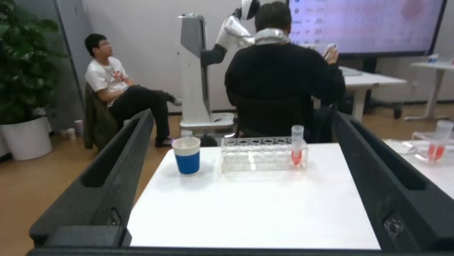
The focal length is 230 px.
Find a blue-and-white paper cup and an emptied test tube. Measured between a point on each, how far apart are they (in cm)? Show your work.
Blue-and-white paper cup: at (186, 145), depth ≈ 65.6 cm
Emptied test tube: at (296, 129), depth ≈ 61.1 cm
Gap across the image ≈ 30.4 cm
Depth gap = 65.6 - 61.1 = 4.5 cm
Straight-line distance = √(gap across the image² + depth gap²) = √(30.4² + 4.5²) = 30.7 cm
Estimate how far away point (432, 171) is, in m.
0.60
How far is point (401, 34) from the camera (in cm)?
290.3
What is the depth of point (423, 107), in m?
3.39
